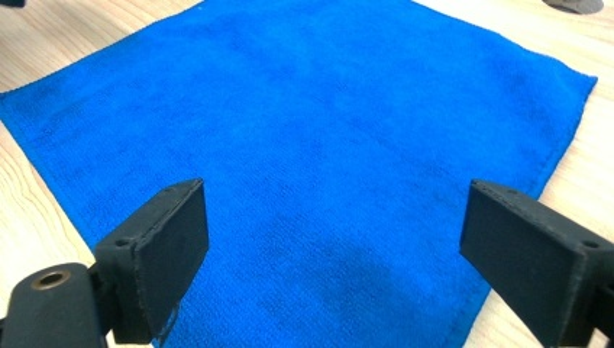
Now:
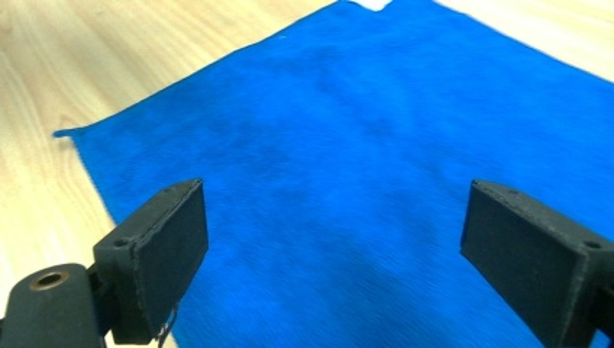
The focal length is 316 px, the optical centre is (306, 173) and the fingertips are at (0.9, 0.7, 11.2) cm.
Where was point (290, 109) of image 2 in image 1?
[203, 67]
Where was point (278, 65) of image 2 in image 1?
[194, 32]
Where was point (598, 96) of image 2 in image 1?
[483, 44]
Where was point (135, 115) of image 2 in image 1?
[56, 80]
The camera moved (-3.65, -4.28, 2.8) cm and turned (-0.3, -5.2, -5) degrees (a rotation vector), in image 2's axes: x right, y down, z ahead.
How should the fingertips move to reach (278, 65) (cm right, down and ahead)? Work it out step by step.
Match in image 1: (194, 32)
Lens distortion: small
With the camera's turn undone = (194, 32) rotated by (0.3, 5.2, 5) degrees = (237, 26)
Parallax in x = 237 - 278 = -41 px
Pixels from centre = 237 - 306 = -69 px
Depth = (focal length * move right - pixels from centre * move ahead) / parallax = (316 * (-3.65) - (-69) * 2.8) / (-41) = (-1153.4 - (-193.2)) / (-41) = -960.2 / (-41) = 23.4 cm
Right of the camera = (x - centre x) * depth / focal length = (278 - 306) * 23.4 / 316 = -2.1 cm
Down from the camera = (y - centre y) * depth / focal length = (65 - 173) * 23.4 / 316 = -8.0 cm
From the fingertips = (right, down, depth) - fingertips = (-2.1, -8.0, 23.4) - (0.9, 0.7, 11.2) = (-3.0, -8.7, 12.2) cm
Is that point where the fingertips would close? no
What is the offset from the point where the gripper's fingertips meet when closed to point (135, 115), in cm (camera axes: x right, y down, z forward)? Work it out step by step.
Match in image 1: (56, 80)
Lens distortion: small
With the camera's turn undone = (56, 80) rotated by (0.3, 5.2, 5) degrees = (108, 65)
Parallax in y = 65 - 115 = -50 px
Pixels from centre = 65 - 173 = -108 px
Depth = (focal length * move down - pixels from centre * move ahead) / parallax = (316 * (-4.28) - (-108) * 2.8) / (-50) = (-1352.48 - (-302.4)) / (-50) = -1050.08 / (-50) = 21.0 cm
Right of the camera = (x - centre x) * depth / focal length = (135 - 306) * 21.0 / 316 = -11.4 cm
Down from the camera = (y - centre y) * depth / focal length = (115 - 173) * 21.0 / 316 = -3.9 cm
From the fingertips = (right, down, depth) - fingertips = (-11.4, -3.9, 21.0) - (0.9, 0.7, 11.2) = (-12.3, -4.6, 9.8) cm
Is that point where the fingertips would close? no
